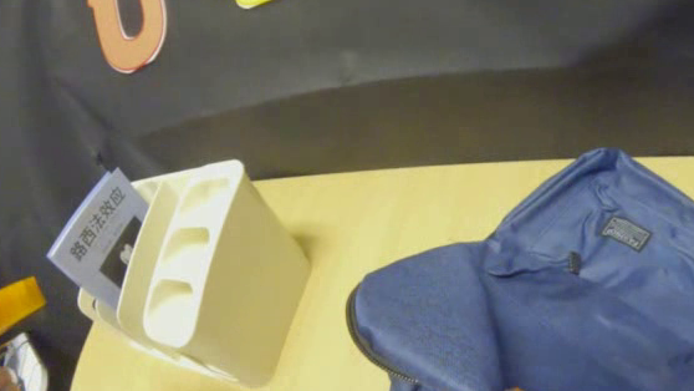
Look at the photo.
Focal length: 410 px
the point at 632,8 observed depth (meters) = 0.29
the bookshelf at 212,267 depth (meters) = 0.37
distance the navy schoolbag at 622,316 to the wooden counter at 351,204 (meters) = 0.41
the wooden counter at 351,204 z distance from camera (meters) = 0.60
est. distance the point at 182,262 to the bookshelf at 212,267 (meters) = 0.09
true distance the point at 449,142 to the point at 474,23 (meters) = 0.19
